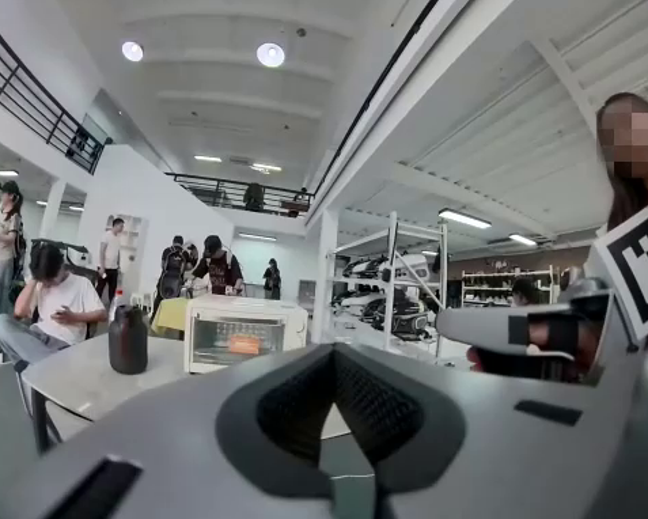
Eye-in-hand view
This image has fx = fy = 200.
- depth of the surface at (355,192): 3.00 metres
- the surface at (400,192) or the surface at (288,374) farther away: the surface at (400,192)
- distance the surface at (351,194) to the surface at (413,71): 2.04 metres
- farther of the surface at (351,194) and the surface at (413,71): the surface at (351,194)
